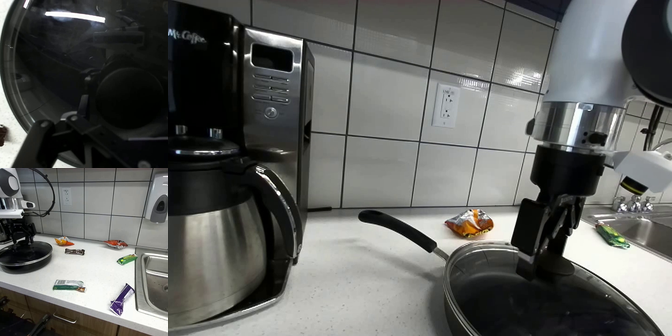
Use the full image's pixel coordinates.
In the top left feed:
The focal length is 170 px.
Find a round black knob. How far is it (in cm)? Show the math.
Location: (129, 98)
Edges: (100, 82), (154, 112)
Size in pixels = √((154 − 100)² + (112 − 82)²) = 62 px
True size ≈ 5.2 cm
Distance from the camera = focal length × true size / size in pixels = 170 × 5.2 / 62 = 14.3 cm
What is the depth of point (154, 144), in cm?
8.8
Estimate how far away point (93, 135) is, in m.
0.090
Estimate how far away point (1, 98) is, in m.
0.276
